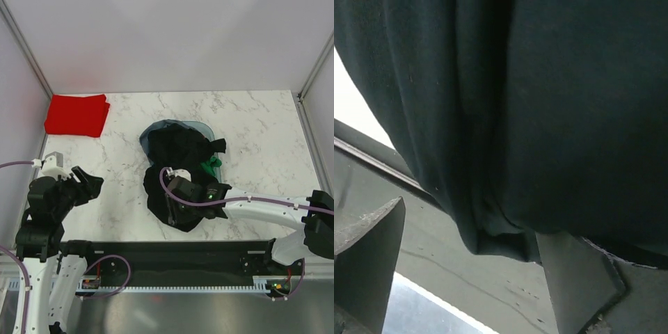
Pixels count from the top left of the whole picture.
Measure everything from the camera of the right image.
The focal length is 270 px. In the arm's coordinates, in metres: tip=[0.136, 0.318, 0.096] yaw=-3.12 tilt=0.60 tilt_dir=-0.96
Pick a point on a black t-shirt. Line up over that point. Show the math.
Black t-shirt: pixel (563, 104)
Spot straight below the gripper: (506, 157)
Error right in the image ≈ 0.045 m
Error up in the image ≈ 0.061 m
Image right, in the arm's axes = (cos(yaw), sin(yaw)) = (cos(-3.12), sin(-3.12)) = (-1.000, -0.022)
Image up, in the arm's axes = (-sin(yaw), cos(yaw)) = (0.022, -1.000)
Move = error right * image right + error up * image up = 0.045 * (-1.000, -0.022) + 0.061 * (0.022, -1.000) = (-0.044, -0.062) m
Target = tip + move = (0.136, 0.318) + (-0.044, -0.062) = (0.092, 0.256) m
Distance to move = sqrt((-0.044)^2 + (-0.062)^2) = 0.076 m
Lined up to begin with (within 0.02 m)? 0.076 >= 0.02, so no
